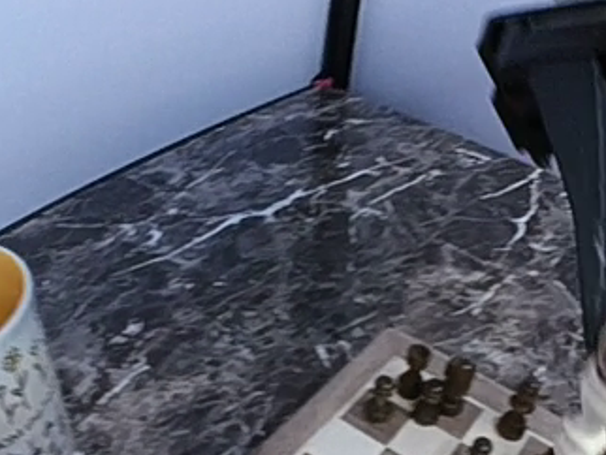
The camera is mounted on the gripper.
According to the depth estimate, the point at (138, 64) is 23.6 inches from the camera.
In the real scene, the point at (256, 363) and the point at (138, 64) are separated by 13.3 inches, point to point.
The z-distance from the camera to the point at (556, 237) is 21.8 inches.
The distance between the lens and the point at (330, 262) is 19.6 inches.
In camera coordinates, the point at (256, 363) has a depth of 15.9 inches.
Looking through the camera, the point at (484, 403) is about 13.9 inches away.
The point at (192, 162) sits 24.3 inches from the camera.
